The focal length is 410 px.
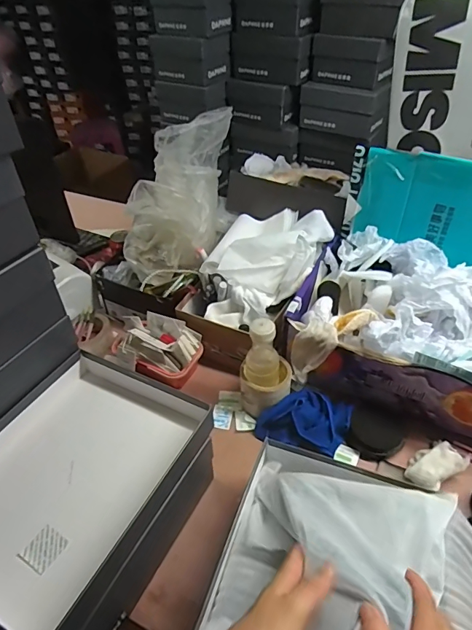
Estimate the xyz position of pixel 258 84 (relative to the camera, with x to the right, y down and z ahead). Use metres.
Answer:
(0.055, -0.570, 1.024)

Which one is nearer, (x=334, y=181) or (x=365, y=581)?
(x=365, y=581)

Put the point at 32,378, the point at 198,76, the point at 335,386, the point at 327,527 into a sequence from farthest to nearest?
the point at 198,76, the point at 335,386, the point at 32,378, the point at 327,527

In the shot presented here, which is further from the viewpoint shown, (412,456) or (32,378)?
(412,456)

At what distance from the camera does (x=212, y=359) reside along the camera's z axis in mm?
796

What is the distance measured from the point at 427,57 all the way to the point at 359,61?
11.78 inches

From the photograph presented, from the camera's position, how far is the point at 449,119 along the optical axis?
0.68m

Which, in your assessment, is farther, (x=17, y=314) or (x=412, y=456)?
(x=412, y=456)

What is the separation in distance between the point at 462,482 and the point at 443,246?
0.41 meters

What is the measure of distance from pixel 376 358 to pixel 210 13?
2.697ft

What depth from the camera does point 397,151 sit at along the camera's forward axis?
29.25 inches

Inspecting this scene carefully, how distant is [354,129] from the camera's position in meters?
0.97

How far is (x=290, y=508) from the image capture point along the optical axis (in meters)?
0.47

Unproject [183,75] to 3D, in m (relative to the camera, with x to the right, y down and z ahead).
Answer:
(-0.129, -0.586, 1.014)

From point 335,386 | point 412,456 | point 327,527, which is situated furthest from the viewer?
point 335,386

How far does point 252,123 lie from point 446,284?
671 mm

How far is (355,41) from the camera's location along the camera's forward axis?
2.875 feet

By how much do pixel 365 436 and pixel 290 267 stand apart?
37.7cm

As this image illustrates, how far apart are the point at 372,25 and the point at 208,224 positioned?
538 mm

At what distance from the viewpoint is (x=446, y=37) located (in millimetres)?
614

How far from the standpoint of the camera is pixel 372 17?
86.0 centimetres

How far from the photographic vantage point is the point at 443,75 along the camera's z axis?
645 millimetres

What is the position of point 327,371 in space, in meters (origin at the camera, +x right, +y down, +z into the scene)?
(0.159, 0.098, 0.718)
